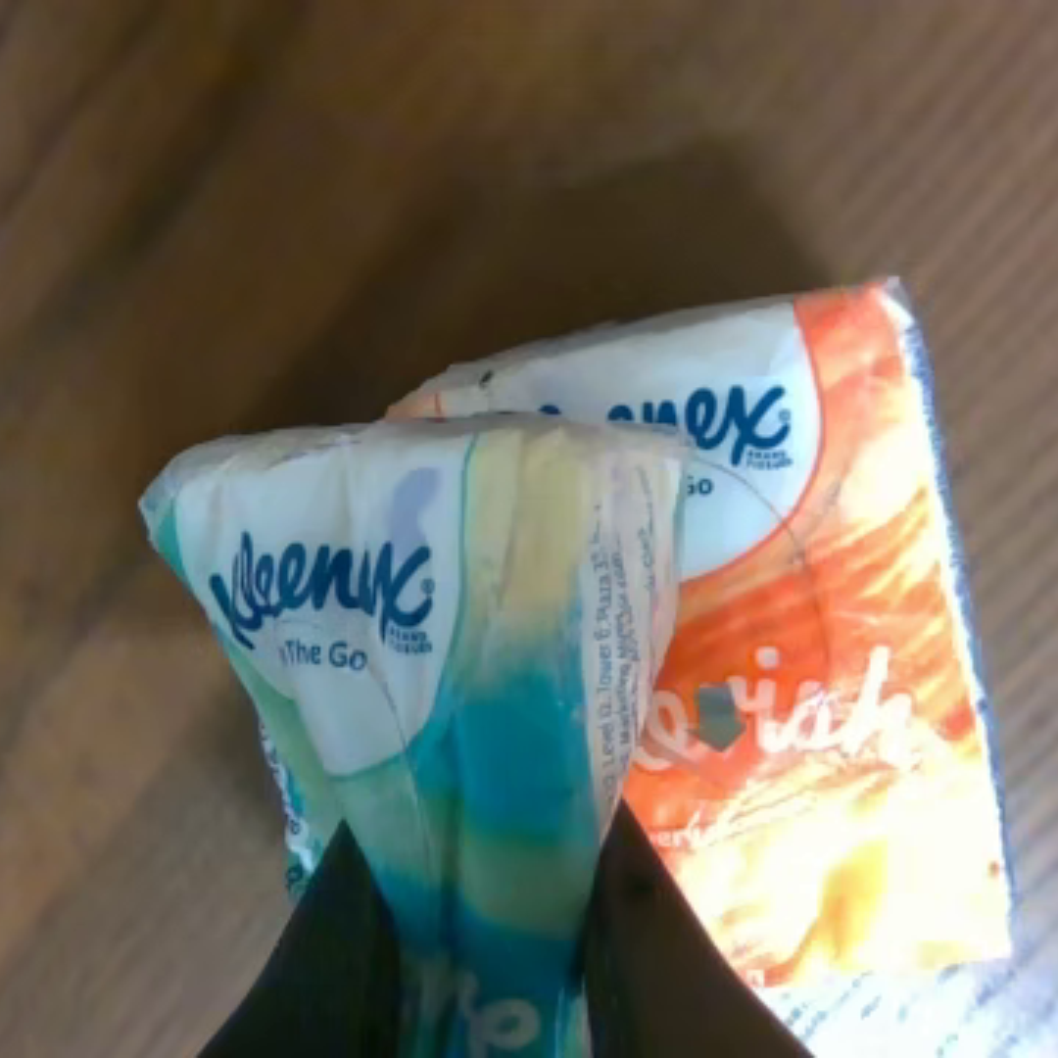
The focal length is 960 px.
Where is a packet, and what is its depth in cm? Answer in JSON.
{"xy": [812, 797], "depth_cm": 9.7}
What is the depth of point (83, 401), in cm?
12.3
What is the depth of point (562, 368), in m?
0.09
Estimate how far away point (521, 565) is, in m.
0.07
